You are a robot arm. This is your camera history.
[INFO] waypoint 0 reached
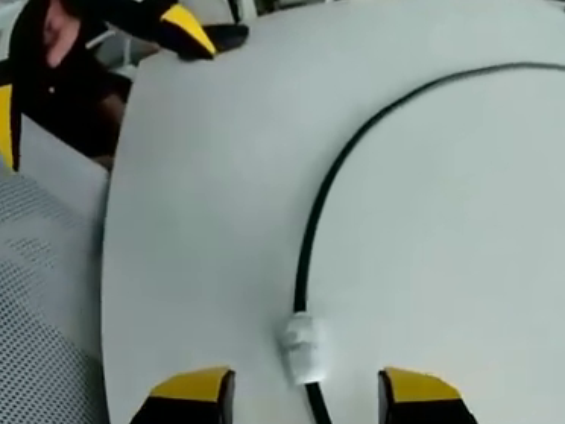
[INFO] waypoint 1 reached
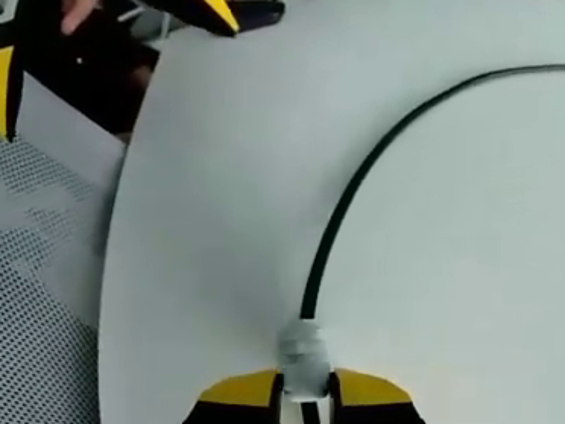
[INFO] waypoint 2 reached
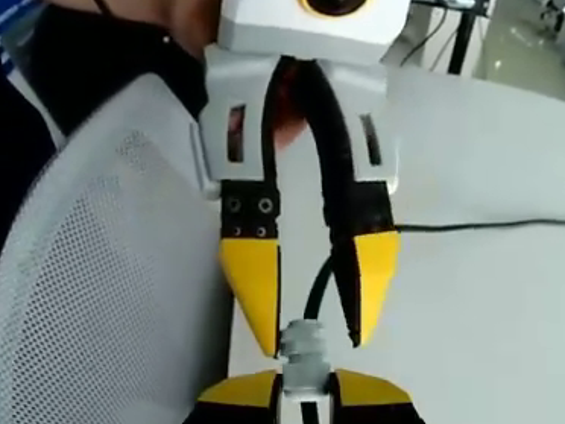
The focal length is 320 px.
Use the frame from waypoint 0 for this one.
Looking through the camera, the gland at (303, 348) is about 13.3 centimetres away.
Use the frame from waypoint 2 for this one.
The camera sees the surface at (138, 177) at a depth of 24.4 centimetres.
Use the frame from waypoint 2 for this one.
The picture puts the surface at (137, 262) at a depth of 23.8 centimetres.
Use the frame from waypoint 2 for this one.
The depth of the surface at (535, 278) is 26.2 centimetres.
